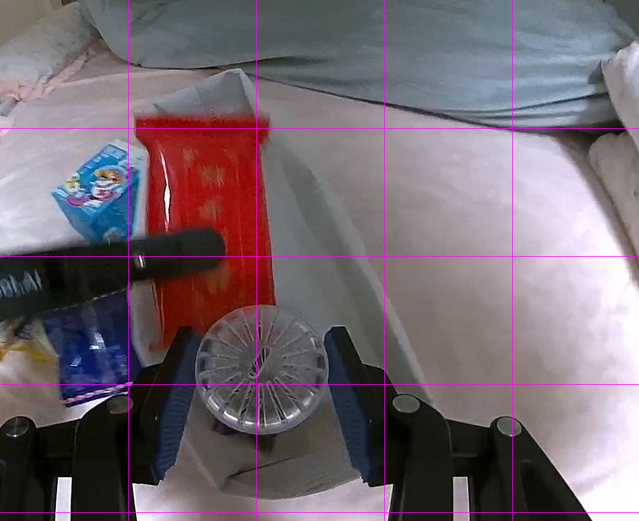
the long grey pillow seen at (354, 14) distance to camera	0.437 m
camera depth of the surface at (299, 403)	0.112 m
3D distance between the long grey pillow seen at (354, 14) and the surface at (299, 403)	0.529 m
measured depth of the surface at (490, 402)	0.245 m
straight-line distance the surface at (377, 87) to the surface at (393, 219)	0.248 m
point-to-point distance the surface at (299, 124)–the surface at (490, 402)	0.393 m
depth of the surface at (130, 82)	0.529 m
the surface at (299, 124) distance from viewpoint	0.450 m
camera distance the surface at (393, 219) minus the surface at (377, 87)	-0.126 m
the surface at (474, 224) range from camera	0.358 m
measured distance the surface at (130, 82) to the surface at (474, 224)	0.613 m
